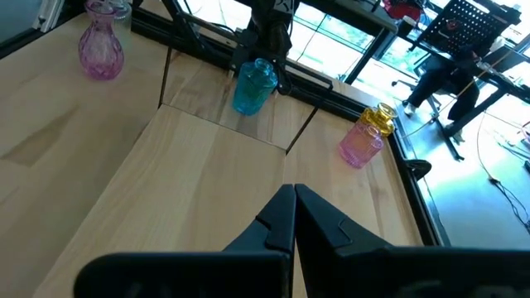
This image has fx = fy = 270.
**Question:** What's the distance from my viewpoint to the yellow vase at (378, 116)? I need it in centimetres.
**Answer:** ~55.9 cm

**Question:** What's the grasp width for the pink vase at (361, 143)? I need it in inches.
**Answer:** ~3.4 in

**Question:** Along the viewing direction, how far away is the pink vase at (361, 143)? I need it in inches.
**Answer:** ~20.8 in

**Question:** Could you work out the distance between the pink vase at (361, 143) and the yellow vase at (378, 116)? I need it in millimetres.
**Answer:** ~79 mm

